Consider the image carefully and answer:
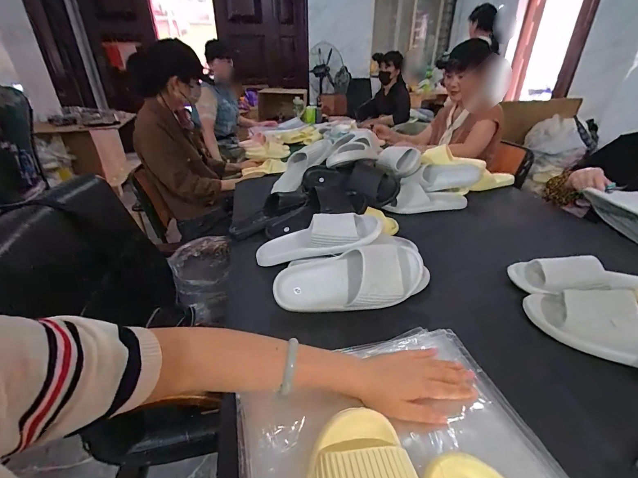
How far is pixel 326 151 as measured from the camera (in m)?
1.00

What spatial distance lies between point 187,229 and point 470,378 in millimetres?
1376

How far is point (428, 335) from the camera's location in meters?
0.50

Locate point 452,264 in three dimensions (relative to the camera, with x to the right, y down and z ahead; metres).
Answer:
(0.364, 0.069, 0.865)

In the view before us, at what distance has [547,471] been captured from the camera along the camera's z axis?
33.8 centimetres

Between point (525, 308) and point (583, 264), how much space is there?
0.16 metres

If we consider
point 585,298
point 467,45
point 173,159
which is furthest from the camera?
point 467,45

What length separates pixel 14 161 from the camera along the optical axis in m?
2.03

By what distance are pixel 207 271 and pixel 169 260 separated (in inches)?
5.06

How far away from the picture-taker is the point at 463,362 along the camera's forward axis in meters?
0.46

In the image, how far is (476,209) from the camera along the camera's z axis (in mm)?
1053

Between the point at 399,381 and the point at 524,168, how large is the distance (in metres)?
1.78

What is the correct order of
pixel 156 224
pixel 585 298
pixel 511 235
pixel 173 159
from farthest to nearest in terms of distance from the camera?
pixel 156 224 > pixel 173 159 > pixel 511 235 > pixel 585 298

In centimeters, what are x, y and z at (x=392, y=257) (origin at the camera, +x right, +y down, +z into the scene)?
(12.9, 3.4, 56.0)

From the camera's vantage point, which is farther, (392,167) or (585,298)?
(392,167)

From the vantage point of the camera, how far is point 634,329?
46.9cm

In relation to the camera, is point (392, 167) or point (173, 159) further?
point (173, 159)

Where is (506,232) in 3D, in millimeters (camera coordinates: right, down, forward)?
(596, -21, 1006)

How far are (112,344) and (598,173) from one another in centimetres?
126.7

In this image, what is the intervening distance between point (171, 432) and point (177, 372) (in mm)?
533

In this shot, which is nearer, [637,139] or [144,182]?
[637,139]

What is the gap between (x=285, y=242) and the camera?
0.71 meters

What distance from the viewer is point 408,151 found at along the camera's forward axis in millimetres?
1070
